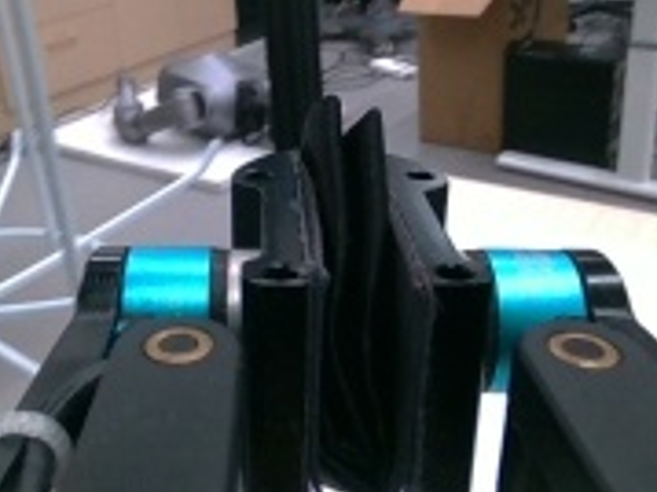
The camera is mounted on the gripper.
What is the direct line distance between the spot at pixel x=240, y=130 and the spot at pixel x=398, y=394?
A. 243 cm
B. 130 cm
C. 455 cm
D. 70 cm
A.
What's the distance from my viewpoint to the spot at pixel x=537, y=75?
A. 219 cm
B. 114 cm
A.
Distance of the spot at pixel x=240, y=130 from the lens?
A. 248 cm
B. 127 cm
A.
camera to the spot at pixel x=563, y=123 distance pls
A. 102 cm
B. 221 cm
B.
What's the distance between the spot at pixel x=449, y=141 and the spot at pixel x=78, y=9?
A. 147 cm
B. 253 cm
A.
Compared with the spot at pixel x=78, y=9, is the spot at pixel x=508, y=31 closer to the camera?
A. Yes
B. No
A.
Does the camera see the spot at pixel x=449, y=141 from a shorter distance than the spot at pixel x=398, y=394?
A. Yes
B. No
B.
